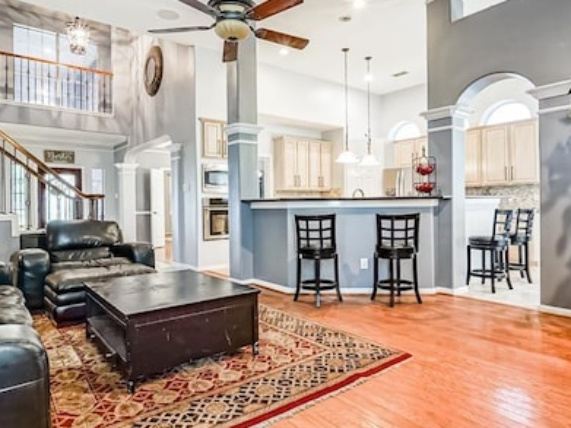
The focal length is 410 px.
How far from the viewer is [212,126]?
6799 mm

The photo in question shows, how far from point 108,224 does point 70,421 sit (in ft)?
11.0

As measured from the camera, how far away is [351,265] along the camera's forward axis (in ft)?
16.4

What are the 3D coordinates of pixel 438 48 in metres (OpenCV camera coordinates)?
(1.85, -1.99, 4.97)

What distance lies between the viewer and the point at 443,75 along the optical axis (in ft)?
16.1

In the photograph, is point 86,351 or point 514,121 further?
point 514,121

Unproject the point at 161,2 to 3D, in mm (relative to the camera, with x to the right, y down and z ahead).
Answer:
(-1523, -2590, 5011)

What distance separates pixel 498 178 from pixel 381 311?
4448 millimetres

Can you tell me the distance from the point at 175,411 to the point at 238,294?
0.85 m

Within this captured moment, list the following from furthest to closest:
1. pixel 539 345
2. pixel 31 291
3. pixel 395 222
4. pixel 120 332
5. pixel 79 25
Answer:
1. pixel 79 25
2. pixel 395 222
3. pixel 31 291
4. pixel 539 345
5. pixel 120 332

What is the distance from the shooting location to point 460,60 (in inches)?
187

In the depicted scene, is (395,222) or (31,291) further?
(395,222)

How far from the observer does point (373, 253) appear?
4.96 meters

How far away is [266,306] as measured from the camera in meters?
4.41

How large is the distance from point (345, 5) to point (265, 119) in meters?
3.12

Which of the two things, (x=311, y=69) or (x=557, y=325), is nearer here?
(x=557, y=325)

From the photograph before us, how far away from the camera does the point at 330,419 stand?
2111 mm

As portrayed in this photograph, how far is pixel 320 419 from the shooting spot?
6.94 feet

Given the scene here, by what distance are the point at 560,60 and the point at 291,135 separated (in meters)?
5.57

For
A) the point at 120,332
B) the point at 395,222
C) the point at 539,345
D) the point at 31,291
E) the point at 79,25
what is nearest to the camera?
the point at 120,332

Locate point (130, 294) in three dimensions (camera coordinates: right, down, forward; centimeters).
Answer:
(-109, 57, 285)

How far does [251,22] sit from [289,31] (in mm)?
2571

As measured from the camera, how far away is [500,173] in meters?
7.22
